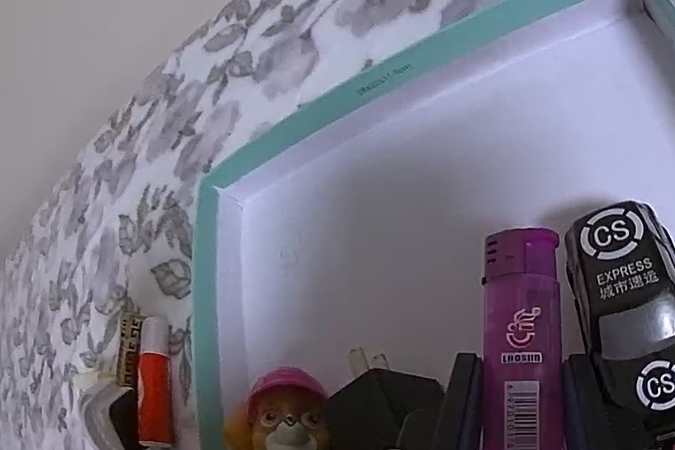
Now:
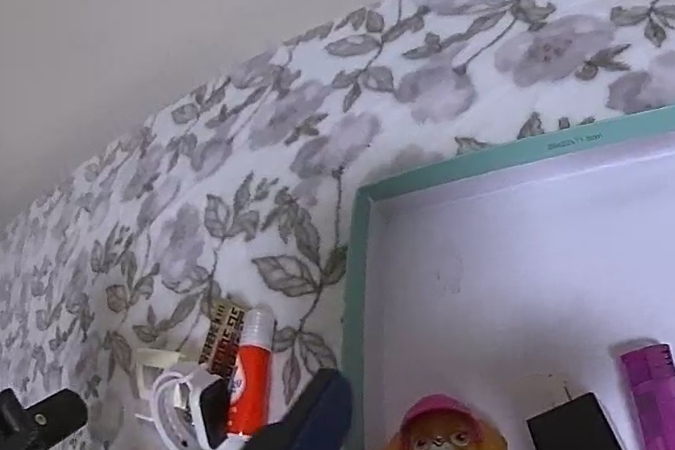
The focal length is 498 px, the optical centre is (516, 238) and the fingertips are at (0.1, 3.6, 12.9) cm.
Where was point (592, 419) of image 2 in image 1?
[374, 394]
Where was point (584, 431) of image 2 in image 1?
[369, 408]
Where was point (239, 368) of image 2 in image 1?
[139, 376]
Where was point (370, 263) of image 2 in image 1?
[221, 250]
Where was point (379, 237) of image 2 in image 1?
[231, 223]
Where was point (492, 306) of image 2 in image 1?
[328, 274]
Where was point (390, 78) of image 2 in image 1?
[250, 61]
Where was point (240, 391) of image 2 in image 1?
[142, 398]
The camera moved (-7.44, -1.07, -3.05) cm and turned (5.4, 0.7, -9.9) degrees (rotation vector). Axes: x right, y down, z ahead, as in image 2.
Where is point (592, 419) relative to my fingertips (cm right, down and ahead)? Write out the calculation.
Same point in image 1: (374, 394)
Lens distortion: large, but it mostly cancels out here
With the camera's turn undone = (374, 394) rotated by (-5.4, -0.7, 9.9) degrees = (333, 419)
Parallax in x = 333 − 592 = -259 px
Pixels from centre = 333 − 516 = -183 px
Depth = (focal length × move right − pixels from centre × move ahead) ÷ parallax = (498 × (-7.44) − (-183) × (-3.05)) ÷ (-259) = (-3705.12 − 558.15) ÷ (-259) = -4263.27 ÷ (-259) = 16.5 cm
Right of the camera ≈ 2.6 cm
Down from the camera ≈ 6.3 cm
Offset = (right, down, depth) − fingertips = (2.6, 6.3, 16.5) − (0.1, 3.6, 12.9) = (2.5, 2.7, 3.6) cm
Would closing now pinch that exact spot? no
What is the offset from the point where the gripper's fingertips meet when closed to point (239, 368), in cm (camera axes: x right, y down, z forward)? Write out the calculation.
Same point in image 1: (139, 376)
Lens distortion: too large to triangulate
Estimated depth ≈ 23.1 cm
Right of the camera ≈ -14.9 cm
Down from the camera ≈ 6.9 cm
Offset = (right, down, depth) − fingertips = (-14.9, 6.9, 23.1) − (0.1, 3.6, 12.9) = (-15.0, 3.3, 10.2) cm
Would closing now pinch that exact spot? no
